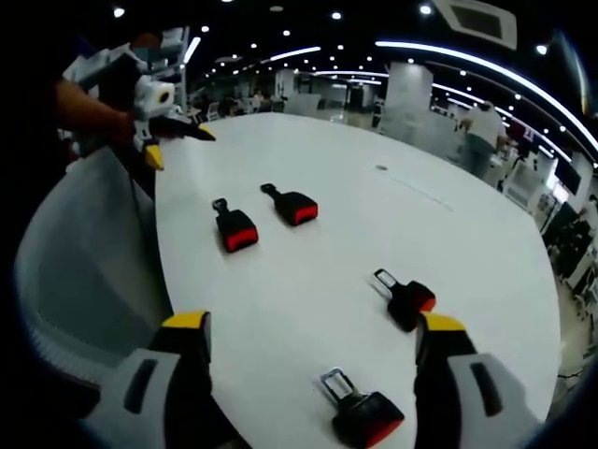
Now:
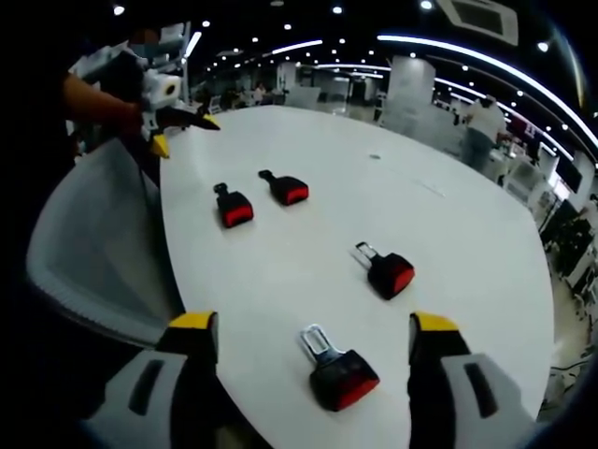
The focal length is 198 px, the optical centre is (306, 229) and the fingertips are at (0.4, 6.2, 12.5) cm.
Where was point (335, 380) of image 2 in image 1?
[361, 423]
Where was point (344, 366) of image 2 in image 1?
[369, 408]
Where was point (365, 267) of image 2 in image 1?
[385, 297]
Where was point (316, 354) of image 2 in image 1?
[339, 398]
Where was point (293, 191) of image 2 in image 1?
[301, 209]
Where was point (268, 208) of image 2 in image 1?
[274, 228]
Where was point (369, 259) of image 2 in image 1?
[389, 288]
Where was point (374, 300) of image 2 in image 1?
[395, 333]
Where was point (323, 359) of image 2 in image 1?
[348, 403]
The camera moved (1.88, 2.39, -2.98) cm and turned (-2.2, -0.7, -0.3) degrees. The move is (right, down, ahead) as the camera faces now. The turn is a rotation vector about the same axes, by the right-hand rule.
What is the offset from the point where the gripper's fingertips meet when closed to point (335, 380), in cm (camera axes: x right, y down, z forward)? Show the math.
In image 1: (361, 423)
Lens distortion: too large to triangulate
Depth by eye ≈ 12.5 cm
Right of the camera ≈ 2.4 cm
Down from the camera ≈ 12.2 cm
From the fingertips = (right, down, depth) - fingertips = (2.4, 12.2, 12.5) - (0.4, 6.2, 12.5) = (2.0, 6.0, 0.0) cm
Would closing now pinch that exact spot? no
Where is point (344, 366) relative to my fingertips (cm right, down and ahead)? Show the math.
In image 1: (369, 408)
Lens distortion: too large to triangulate
Depth by eye ≈ 13.5 cm
Right of the camera ≈ 3.2 cm
Down from the camera ≈ 11.5 cm
From the fingertips = (right, down, depth) - fingertips = (3.2, 11.5, 13.5) - (0.4, 6.2, 12.5) = (2.8, 5.3, 1.0) cm
Would closing now pinch that exact spot? no
